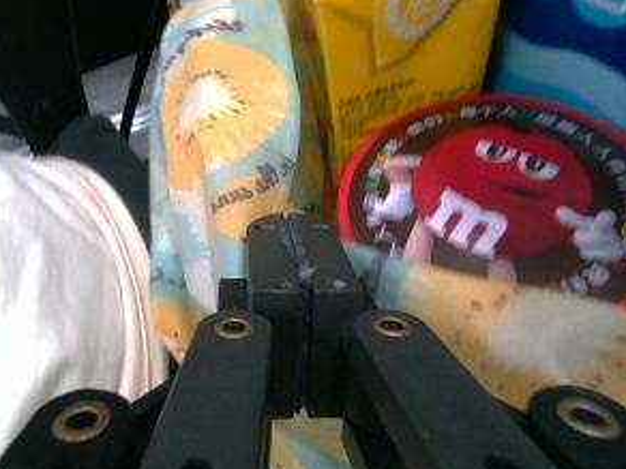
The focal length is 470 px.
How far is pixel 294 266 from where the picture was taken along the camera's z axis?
0.084 m

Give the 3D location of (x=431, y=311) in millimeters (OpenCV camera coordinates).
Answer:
(19, 13, 79)

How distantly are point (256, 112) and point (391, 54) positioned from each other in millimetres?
37

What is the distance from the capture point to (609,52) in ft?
0.329

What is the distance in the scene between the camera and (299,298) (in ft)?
0.252

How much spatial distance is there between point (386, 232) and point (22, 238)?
0.146 meters

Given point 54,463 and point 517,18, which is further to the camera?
point 517,18

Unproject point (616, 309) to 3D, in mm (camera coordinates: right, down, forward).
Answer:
(51, 13, 85)

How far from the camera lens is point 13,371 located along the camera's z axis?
0.144m

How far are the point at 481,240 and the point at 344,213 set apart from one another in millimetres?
28

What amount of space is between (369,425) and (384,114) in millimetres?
80

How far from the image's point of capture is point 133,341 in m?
0.184

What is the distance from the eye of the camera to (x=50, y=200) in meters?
0.206

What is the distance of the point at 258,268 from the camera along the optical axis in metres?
0.082

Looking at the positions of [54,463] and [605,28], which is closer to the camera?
[54,463]

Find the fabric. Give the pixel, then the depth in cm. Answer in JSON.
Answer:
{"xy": [228, 123], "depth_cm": 12.4}

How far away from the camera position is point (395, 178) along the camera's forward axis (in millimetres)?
104

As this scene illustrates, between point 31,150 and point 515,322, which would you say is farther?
point 31,150
